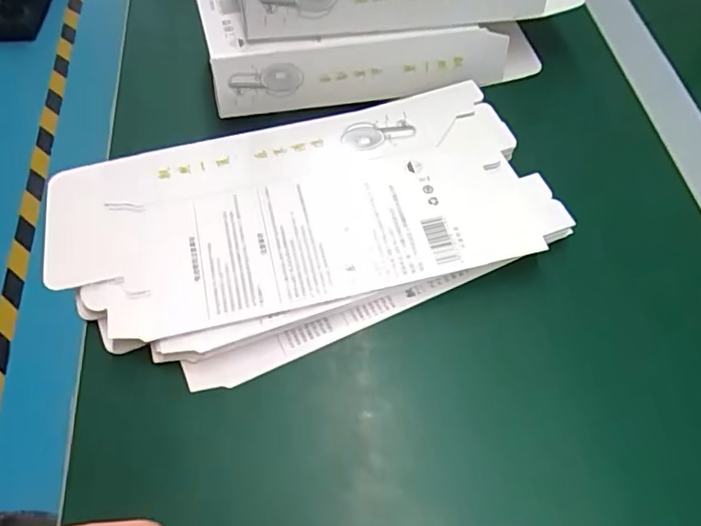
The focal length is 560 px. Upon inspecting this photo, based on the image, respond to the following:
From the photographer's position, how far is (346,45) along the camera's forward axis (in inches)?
15.13

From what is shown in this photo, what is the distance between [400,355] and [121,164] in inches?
8.68

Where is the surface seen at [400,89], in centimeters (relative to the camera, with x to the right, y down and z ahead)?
(3.7, -12.8, 41.1)

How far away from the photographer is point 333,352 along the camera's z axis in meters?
0.319

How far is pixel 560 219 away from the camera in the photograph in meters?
0.346

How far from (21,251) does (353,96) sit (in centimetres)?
107.6

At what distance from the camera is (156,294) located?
31.6cm

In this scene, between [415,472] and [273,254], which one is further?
[273,254]

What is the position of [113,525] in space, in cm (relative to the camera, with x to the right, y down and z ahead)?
(-7.8, 8.6, 18.3)

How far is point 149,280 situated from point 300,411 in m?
0.114

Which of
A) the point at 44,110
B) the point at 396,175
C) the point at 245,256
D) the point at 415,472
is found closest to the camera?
the point at 415,472

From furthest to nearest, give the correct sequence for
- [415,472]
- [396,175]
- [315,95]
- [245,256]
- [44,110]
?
[44,110] → [315,95] → [396,175] → [245,256] → [415,472]

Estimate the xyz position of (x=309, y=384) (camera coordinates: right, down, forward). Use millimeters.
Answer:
(-23, 67, 308)

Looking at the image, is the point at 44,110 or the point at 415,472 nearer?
the point at 415,472

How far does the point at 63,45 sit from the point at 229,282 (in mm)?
1517

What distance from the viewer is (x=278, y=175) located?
35.9 cm

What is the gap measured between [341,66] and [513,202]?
0.503 feet

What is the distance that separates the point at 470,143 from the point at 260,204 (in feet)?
0.484

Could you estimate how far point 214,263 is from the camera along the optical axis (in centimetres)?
32.8

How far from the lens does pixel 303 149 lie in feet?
1.215

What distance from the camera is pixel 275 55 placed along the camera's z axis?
37.6 cm

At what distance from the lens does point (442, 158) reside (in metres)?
0.368

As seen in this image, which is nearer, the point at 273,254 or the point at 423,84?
the point at 273,254
